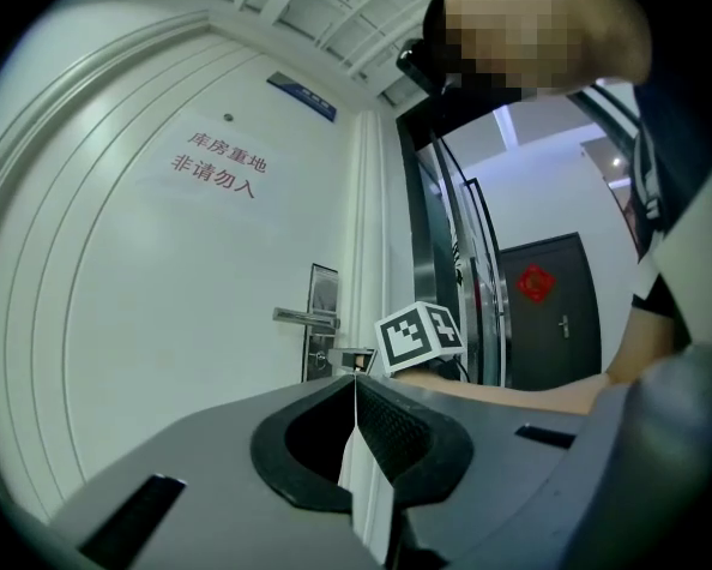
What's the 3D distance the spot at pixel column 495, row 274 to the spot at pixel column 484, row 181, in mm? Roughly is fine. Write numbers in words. three thousand thirteen millimetres
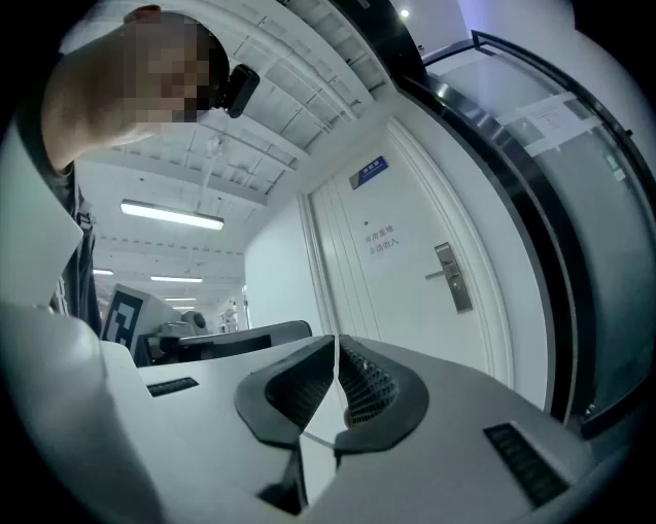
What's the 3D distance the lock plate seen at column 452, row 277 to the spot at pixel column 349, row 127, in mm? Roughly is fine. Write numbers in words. one thousand four hundred thirty-five millimetres
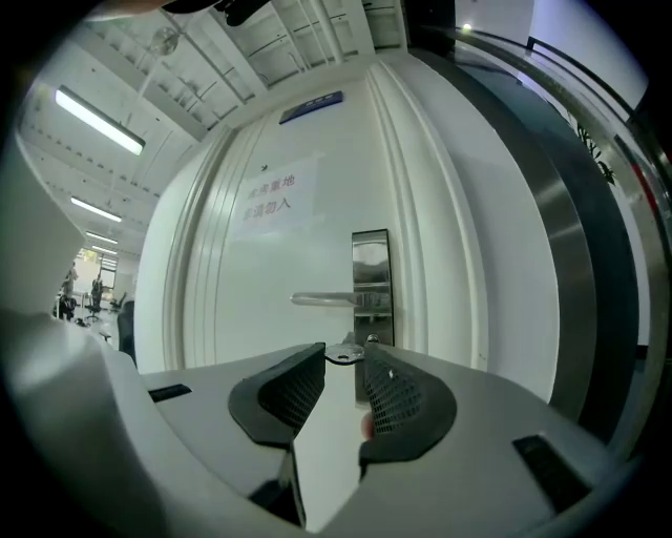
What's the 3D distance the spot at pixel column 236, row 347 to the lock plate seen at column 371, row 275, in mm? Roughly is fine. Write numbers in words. three hundred eighty-seven millimetres
